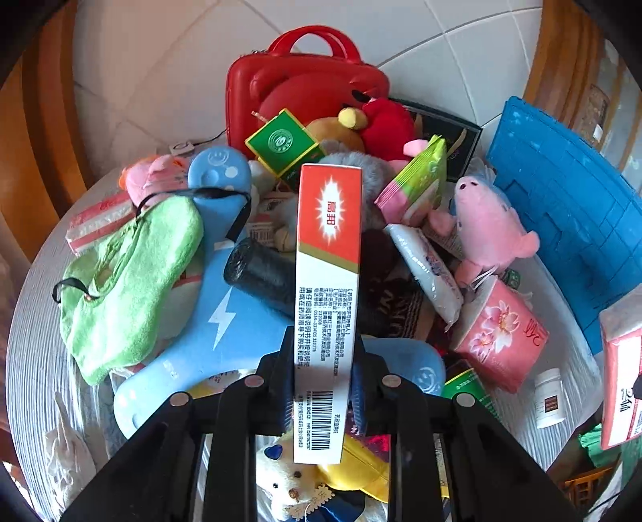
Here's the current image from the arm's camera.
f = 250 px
Q: What's the depth of the green cloth at (128, 289) in this frame?
A: 13.9 cm
Q: What's the depth of the blue plush pillow at (224, 313) in this frame?
A: 15.3 cm
Q: Work out how far the tall red-and-white medicine box at (327, 281) is from the camera's viewpoint.
A: 8.6 cm
Q: The spot at pixel (471, 199) — depth?
A: 20.0 cm
